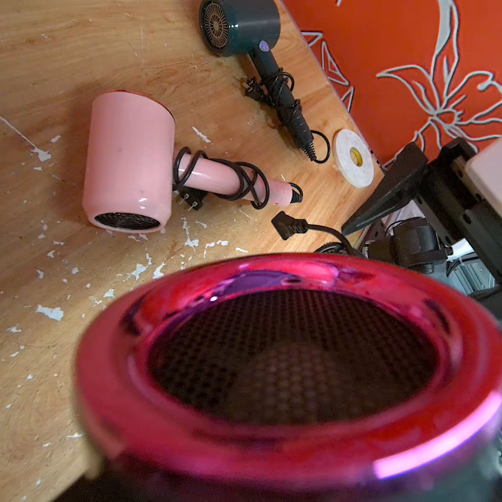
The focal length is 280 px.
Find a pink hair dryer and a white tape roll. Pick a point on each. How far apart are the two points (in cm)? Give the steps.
Pink hair dryer: pixel (135, 175), depth: about 25.0 cm
White tape roll: pixel (352, 155), depth: about 61.3 cm
Offset across the image: about 29.7 cm
Depth offset = 61.3 - 25.0 = 36.3 cm
Total distance = sqrt(offset across the image^2 + depth offset^2) = sqrt(29.7^2 + 36.3^2) = 46.9 cm
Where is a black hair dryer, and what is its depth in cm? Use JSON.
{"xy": [241, 26], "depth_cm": 40.4}
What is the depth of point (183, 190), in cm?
33.9
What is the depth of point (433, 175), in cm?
21.8
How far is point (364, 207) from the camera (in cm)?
21.8
